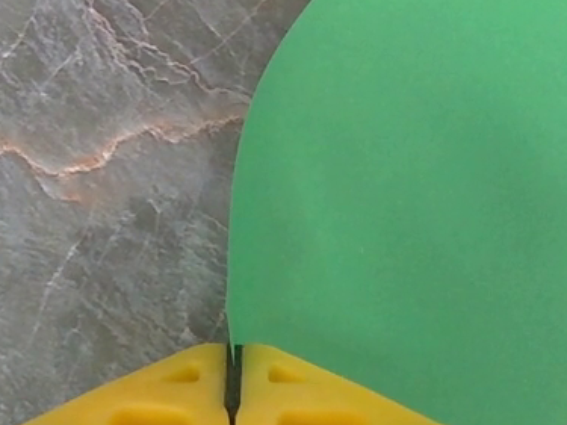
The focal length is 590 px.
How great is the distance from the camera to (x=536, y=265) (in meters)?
0.127

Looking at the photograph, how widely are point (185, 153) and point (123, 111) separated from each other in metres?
0.015

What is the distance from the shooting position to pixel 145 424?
73mm

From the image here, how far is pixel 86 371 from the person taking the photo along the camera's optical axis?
0.112m

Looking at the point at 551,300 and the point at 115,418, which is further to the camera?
the point at 551,300

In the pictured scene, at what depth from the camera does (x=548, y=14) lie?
0.129m

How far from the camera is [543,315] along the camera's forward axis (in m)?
0.128

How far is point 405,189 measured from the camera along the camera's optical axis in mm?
121

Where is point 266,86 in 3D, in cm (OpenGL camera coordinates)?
(-0.4, 2.6, -12.2)

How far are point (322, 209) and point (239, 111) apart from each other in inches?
1.05

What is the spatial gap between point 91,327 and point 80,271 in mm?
11

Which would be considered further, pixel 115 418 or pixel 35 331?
pixel 35 331

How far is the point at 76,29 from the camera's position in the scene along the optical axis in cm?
11.5

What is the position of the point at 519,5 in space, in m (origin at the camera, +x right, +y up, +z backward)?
(0.051, 0.045, -0.129)

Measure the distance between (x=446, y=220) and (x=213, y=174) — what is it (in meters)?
0.048

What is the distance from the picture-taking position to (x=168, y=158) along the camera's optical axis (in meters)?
0.118

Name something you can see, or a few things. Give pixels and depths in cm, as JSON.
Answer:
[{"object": "paper", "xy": [475, 142], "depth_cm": 12.4}]
